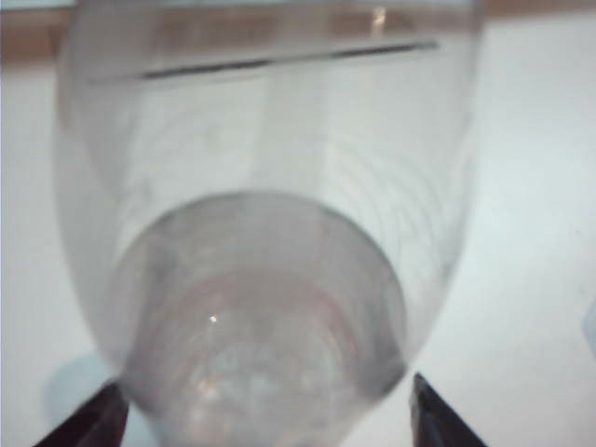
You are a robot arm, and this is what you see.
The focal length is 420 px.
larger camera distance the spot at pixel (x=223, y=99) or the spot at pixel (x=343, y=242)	the spot at pixel (x=223, y=99)
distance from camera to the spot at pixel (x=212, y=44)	0.408 meters
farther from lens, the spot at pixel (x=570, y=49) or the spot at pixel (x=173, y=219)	the spot at pixel (x=570, y=49)
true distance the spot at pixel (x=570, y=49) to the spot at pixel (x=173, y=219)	0.512 meters
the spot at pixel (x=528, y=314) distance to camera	0.252 meters
